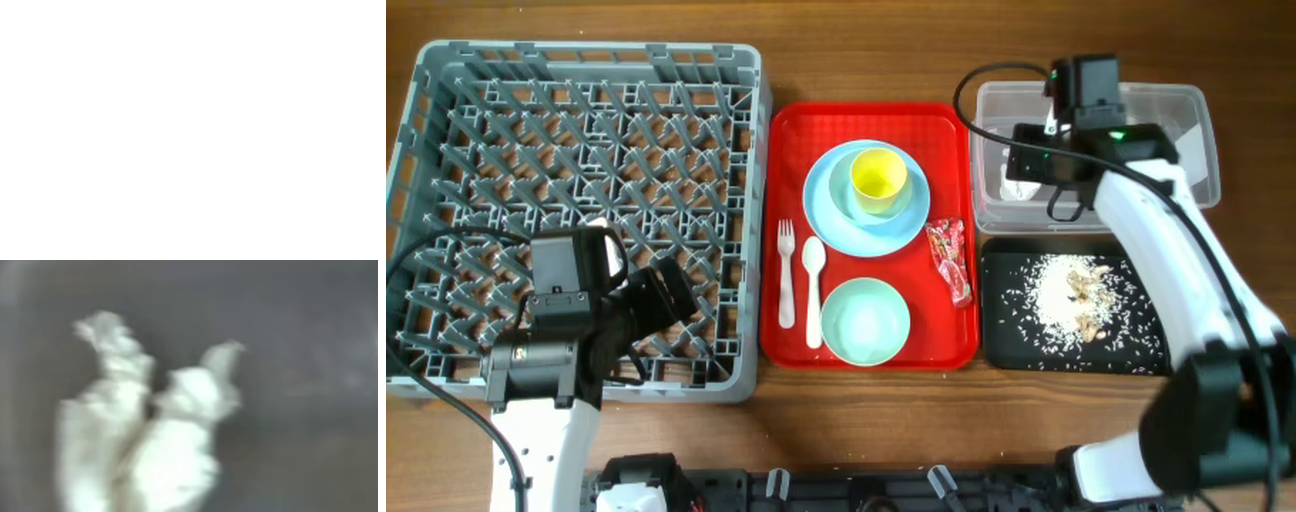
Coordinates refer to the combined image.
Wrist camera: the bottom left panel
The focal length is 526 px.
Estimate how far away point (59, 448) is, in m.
0.22
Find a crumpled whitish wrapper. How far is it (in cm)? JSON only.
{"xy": [139, 466], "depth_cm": 21.0}
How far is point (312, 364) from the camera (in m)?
0.23
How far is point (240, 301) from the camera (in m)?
0.23
